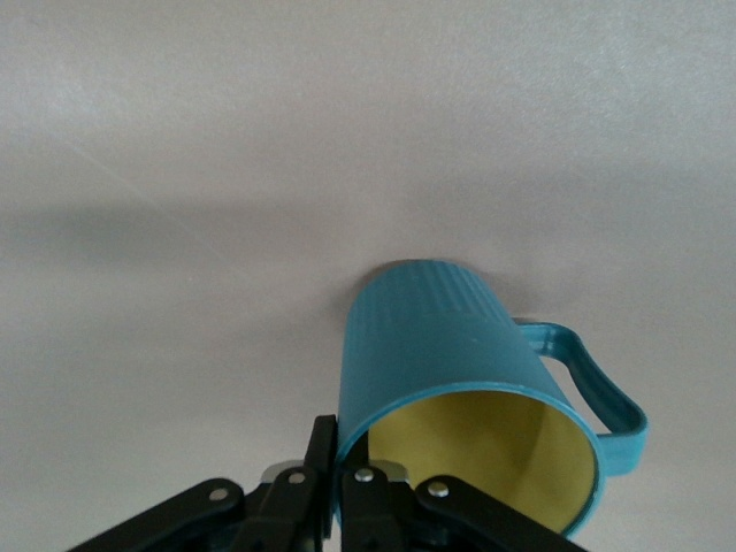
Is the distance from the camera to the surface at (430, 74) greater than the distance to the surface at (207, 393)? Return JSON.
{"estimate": false}

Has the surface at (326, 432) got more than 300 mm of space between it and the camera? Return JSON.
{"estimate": false}

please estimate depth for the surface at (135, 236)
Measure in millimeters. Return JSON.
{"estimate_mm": 215}

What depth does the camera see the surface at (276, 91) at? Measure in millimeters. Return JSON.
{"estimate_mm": 193}

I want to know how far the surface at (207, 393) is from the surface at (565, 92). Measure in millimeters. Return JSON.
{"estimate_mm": 227}

